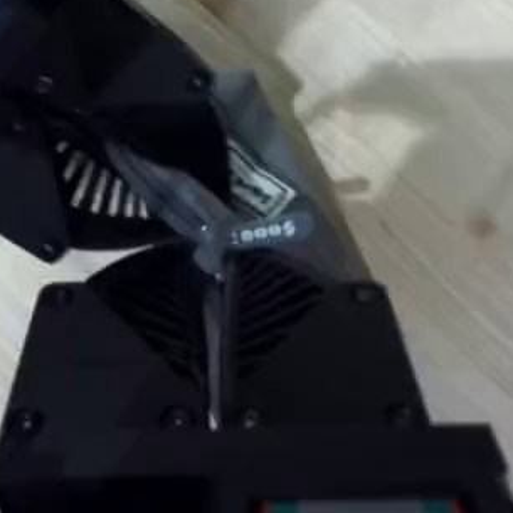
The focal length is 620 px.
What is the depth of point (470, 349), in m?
0.293
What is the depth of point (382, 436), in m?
0.107
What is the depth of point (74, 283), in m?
0.170
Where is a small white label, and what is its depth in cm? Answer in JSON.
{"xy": [261, 190], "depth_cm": 23.7}
